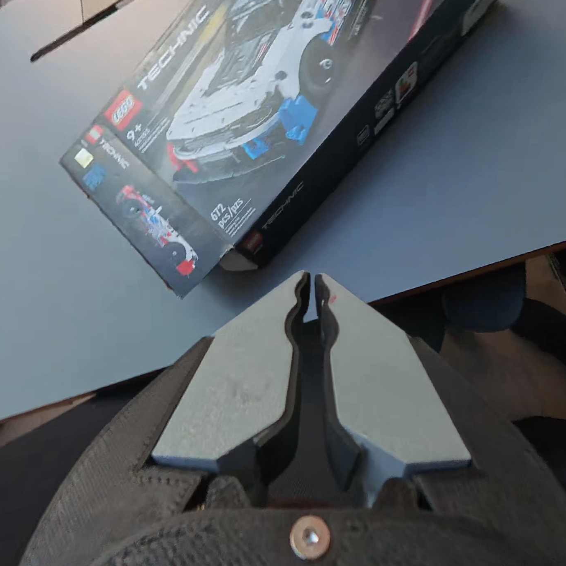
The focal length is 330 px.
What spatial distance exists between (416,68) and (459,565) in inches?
15.57

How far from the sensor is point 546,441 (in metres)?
0.364

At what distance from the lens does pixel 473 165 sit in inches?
12.69

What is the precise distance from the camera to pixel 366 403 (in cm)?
7.2

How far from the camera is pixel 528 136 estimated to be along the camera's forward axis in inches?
12.19

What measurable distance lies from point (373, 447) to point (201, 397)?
0.040 meters

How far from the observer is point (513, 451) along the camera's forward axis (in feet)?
0.194

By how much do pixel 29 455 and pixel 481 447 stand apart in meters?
0.401

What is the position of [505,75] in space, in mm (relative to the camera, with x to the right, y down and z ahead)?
(229, -209, 333)

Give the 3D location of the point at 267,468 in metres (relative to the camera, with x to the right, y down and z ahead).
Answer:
(-0.003, 0.041, 0.070)

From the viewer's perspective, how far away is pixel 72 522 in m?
0.056

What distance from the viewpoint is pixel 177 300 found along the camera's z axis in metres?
0.415

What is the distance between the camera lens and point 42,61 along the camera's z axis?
63.9 centimetres

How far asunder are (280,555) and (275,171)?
312 mm

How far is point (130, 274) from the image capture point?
0.452 metres

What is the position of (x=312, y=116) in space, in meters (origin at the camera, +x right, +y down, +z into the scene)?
(0.031, -0.154, 0.324)
